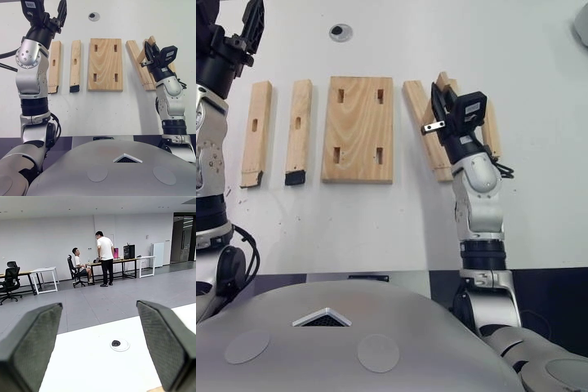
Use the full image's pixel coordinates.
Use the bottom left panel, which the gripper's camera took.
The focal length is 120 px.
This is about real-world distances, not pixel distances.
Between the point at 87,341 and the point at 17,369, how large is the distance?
0.372 metres

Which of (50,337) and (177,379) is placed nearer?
(177,379)

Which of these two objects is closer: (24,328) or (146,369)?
(24,328)

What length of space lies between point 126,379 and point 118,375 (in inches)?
0.78

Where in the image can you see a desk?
(43, 272)

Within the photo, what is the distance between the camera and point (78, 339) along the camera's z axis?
0.407 meters

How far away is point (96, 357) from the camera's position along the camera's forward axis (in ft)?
1.093

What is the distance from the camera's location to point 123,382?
0.267m

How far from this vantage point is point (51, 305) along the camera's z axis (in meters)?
0.083

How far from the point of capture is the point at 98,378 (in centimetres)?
27.6

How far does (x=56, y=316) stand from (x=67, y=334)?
14.90 inches

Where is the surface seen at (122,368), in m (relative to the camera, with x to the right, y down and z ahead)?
(0.061, 0.184, 0.300)

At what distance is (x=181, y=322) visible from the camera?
0.063 meters

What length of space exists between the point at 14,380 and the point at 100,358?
0.321 metres

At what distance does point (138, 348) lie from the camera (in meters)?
0.361

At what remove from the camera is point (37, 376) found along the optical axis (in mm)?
60

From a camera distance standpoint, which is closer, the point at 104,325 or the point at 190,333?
the point at 190,333

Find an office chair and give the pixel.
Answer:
(10, 279)

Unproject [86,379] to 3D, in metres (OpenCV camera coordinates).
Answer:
(-0.027, 0.197, 0.276)
